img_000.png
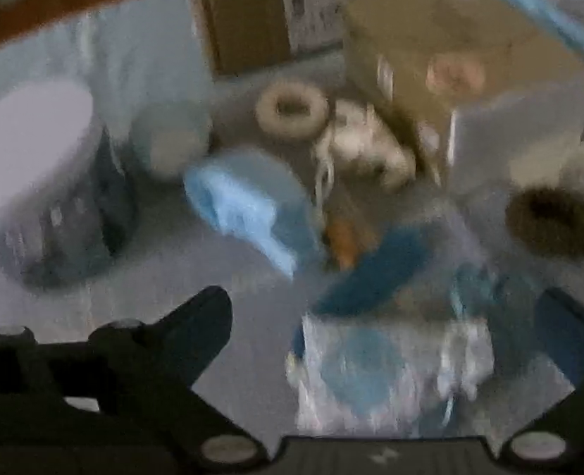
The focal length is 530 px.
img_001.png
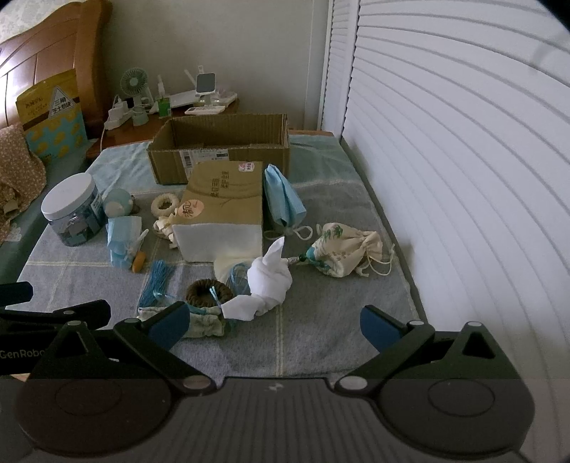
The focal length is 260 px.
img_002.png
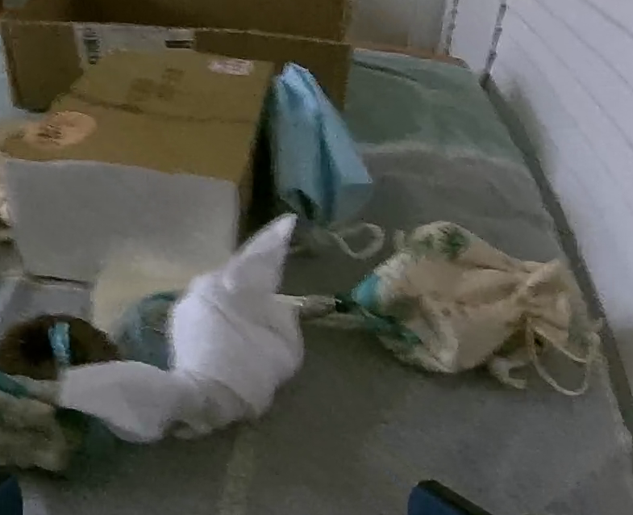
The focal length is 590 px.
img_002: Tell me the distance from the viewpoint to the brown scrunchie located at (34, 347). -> 0.19 m
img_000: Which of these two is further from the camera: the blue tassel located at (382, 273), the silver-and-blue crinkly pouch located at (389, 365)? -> the blue tassel
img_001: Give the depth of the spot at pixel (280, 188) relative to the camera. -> 0.33 m
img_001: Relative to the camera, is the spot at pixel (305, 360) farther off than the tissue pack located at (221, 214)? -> no
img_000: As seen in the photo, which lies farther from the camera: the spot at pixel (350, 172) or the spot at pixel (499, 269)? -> the spot at pixel (350, 172)
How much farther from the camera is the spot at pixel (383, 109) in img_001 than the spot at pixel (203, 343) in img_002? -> 0.18 m
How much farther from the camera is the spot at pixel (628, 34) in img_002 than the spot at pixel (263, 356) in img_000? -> 0.06 m
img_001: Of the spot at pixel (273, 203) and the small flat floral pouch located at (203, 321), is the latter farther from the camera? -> no
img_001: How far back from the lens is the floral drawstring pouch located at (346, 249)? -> 0.28 m
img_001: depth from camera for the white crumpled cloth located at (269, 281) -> 0.25 m
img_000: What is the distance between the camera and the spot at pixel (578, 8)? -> 0.37 m
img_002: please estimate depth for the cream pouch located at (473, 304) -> 0.22 m
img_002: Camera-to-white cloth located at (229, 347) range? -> 0.19 m
